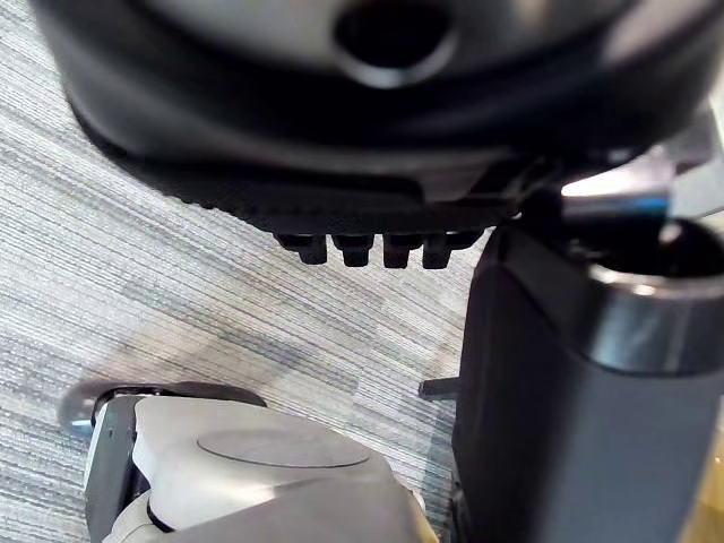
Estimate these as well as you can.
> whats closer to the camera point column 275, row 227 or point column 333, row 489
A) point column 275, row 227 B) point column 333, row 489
A)
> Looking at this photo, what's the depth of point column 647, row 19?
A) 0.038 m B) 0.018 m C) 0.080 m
A)
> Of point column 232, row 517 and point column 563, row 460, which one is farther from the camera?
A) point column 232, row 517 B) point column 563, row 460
A)
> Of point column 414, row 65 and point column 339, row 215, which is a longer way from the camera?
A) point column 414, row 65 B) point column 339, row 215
B)
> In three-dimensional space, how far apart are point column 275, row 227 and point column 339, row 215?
0.018 m
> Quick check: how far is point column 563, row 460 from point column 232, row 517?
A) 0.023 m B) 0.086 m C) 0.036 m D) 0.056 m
B)
